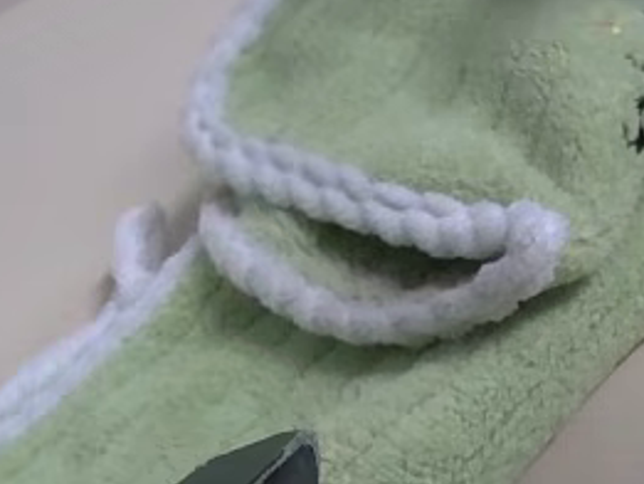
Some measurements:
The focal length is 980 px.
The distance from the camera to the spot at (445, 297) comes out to 17.0 cm.
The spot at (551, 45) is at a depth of 19.3 cm.
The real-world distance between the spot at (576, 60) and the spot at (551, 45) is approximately 0.7 cm.
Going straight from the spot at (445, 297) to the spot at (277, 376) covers 3.6 cm.
